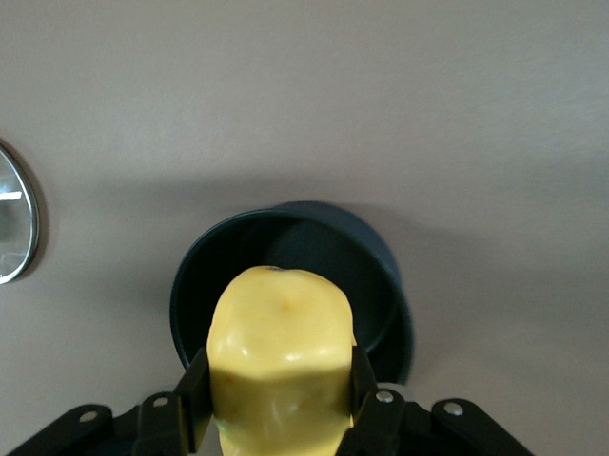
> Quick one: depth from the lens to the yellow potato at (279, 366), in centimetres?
13.0 centimetres
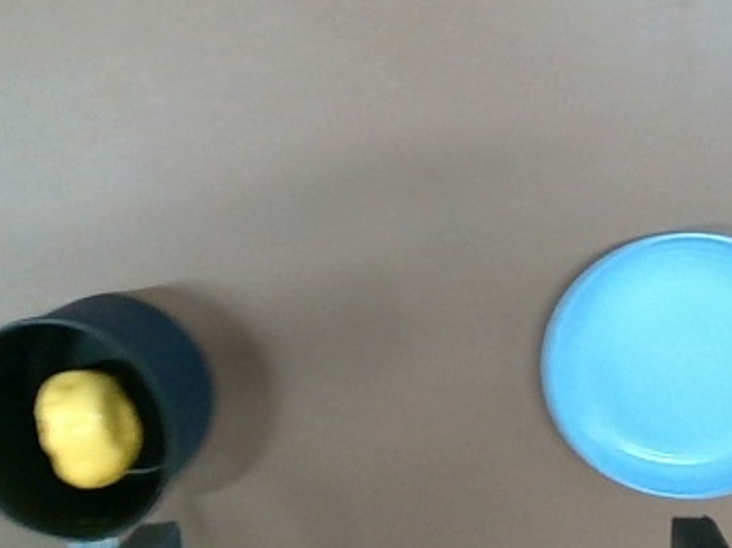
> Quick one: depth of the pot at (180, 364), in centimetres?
64.8 centimetres
